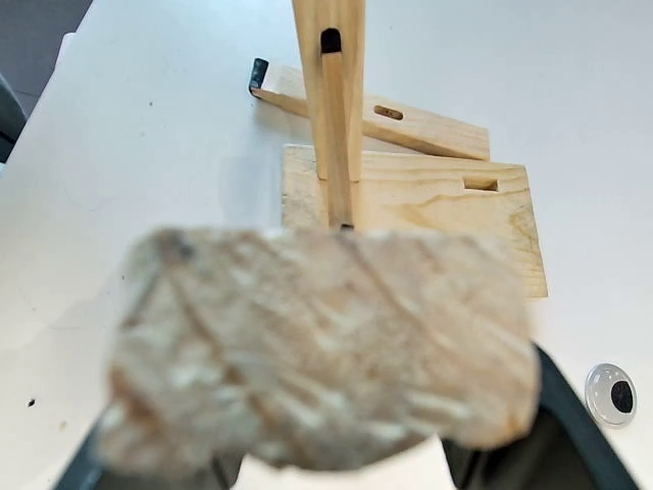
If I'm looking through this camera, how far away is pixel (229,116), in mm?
278
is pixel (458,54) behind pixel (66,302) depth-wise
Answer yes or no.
Yes
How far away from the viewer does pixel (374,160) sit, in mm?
202
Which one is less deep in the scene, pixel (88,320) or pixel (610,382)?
pixel (88,320)
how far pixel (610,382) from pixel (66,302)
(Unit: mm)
455
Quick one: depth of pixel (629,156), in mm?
345
